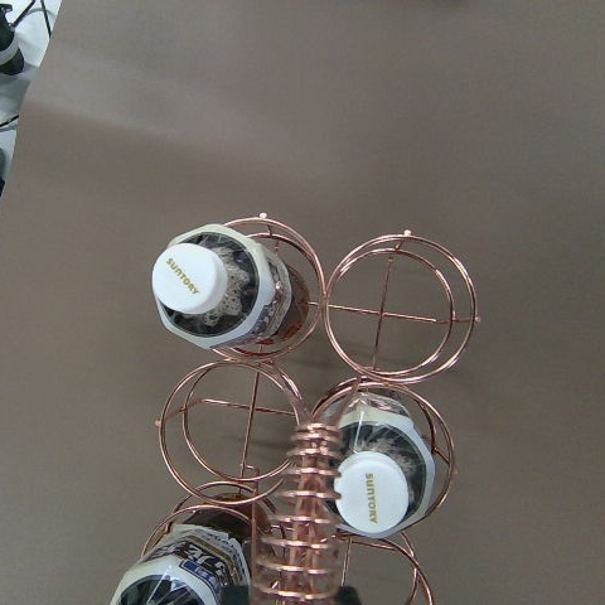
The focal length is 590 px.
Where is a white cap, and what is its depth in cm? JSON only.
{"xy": [189, 276], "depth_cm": 28.2}
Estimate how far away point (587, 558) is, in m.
0.48
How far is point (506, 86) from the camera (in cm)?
49.0
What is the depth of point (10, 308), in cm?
53.1
